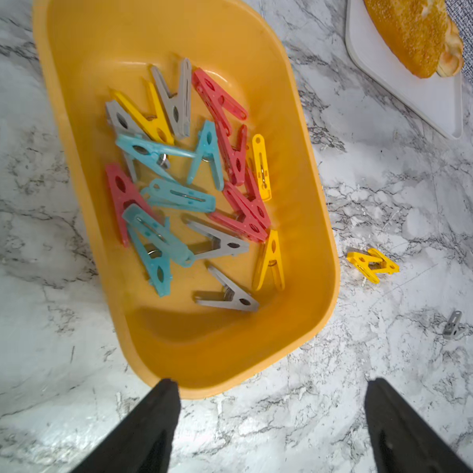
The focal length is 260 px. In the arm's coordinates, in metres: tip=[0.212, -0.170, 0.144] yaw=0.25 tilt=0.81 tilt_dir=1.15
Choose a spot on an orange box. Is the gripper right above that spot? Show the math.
Orange box: at (208, 348)
Spot straight below the gripper: (174, 331)
Gap right in the picture ≈ 0.024 m
Gap up in the picture ≈ -0.012 m
Picture right, in the arm's axes = (cos(yaw), sin(yaw)) = (cos(0.25), sin(0.25)) = (0.969, 0.247)
Picture up, in the arm's axes = (-sin(yaw), cos(yaw)) = (-0.247, 0.969)
Move = gap right × picture right + gap up × picture up = 0.024 × (0.969, 0.247) + (-0.012) × (-0.247, 0.969) = (0.026, -0.006) m
Goal = tip + move = (0.212, -0.170) + (0.026, -0.006) = (0.238, -0.176) m
Length of the move = √(0.026² + (-0.006)²) = 0.027 m
Lined up (within 0.02 m)? 0.027 ≥ 0.02, so no
